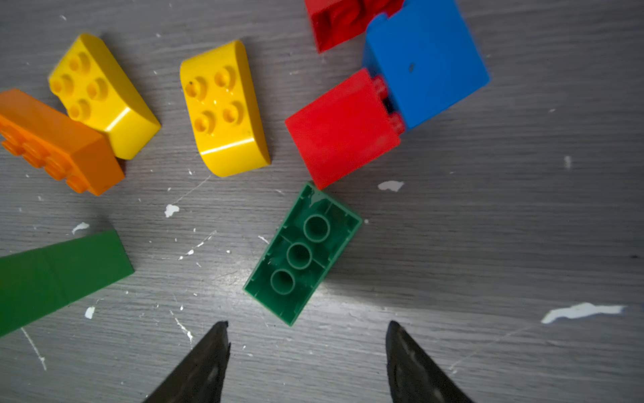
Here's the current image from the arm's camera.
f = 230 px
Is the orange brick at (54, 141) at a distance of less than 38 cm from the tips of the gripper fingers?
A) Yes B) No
A)
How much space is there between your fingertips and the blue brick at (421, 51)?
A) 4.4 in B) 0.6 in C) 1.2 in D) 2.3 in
A)
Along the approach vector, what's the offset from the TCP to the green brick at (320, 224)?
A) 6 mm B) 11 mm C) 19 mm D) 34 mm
D)
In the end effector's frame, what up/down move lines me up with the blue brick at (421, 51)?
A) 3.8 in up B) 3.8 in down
A)
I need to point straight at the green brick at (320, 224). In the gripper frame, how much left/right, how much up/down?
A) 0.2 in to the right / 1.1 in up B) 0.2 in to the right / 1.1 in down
A)
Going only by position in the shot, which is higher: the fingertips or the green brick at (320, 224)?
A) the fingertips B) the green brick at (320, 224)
B)
